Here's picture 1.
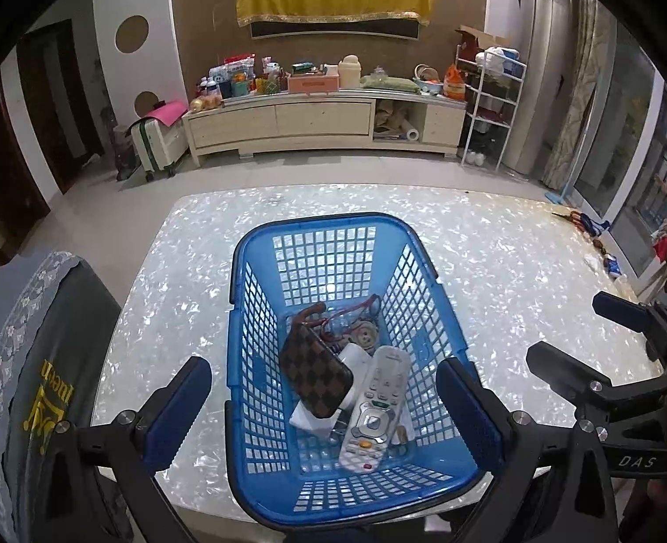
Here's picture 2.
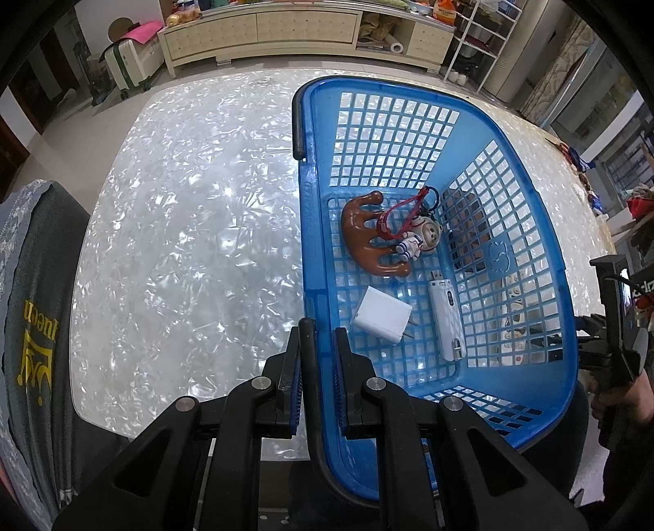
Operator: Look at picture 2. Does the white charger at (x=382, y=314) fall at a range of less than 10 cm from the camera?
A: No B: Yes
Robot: A
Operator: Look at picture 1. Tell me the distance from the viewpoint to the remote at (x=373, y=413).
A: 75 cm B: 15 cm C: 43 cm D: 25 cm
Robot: D
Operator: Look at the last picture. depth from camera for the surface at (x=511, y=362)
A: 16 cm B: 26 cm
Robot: A
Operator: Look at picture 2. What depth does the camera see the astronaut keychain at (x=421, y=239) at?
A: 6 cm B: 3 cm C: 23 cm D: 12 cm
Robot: C
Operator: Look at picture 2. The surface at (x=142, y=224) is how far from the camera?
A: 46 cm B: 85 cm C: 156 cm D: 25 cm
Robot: D
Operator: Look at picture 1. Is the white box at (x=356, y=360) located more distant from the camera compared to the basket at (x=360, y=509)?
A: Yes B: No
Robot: A
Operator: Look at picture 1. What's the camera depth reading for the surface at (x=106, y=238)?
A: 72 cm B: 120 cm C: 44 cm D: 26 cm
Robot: B
